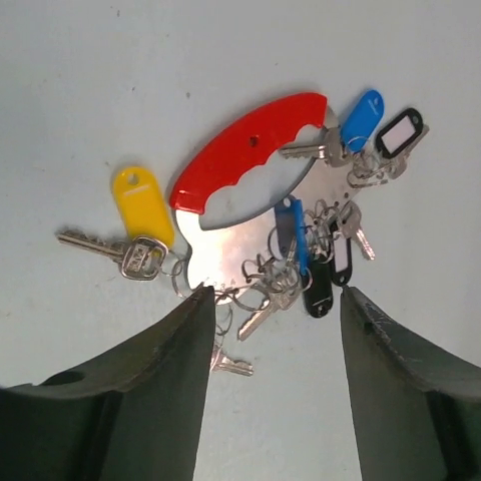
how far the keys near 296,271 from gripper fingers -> around 5.4 inches
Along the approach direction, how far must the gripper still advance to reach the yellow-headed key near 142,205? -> around 2.9 inches
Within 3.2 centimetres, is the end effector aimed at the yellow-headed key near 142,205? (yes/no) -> no
